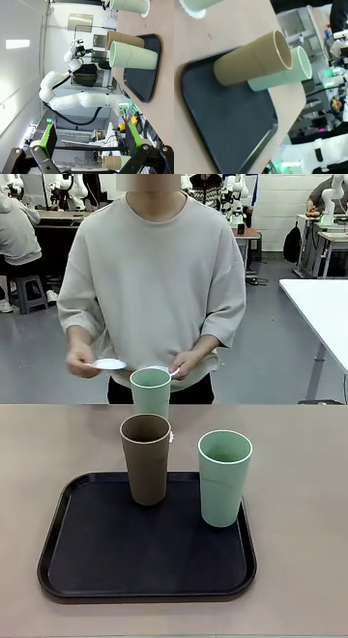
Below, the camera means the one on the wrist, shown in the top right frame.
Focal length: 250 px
[request] What's the distance from my viewpoint to the tray at <225, 131> (mm)? Reply in plain English.
[reply] 521 millimeters, roughly.
[request] Is point <257, 84> nearer than 1000 millimeters to the camera or not?
[reply] yes
[request] What's the depth to the white lacy coaster at <197, 14> (mm)? Reply in plain English.
[reply] I'd say 560 millimeters.
[request] please estimate depth for point <229, 21>
(Unit: mm) Reply in plain English.
[reply] Approximately 692 millimeters.
[request] Guess how far point <216, 7> is from the lens. (Unit: mm) Reply in plain English.
[reply] It's 648 millimeters away.
[request] Tell me: point <331, 142> or point <324, 41>, which is nearer the camera? Reply in plain English.
[reply] I'd say point <331, 142>.
[request] Under 1000 millimeters from the camera, point <271, 85>?
[reply] yes
[request] What distance separates point <252, 15> from the camera (mm)? Reply in plain English.
[reply] That's 852 millimeters.
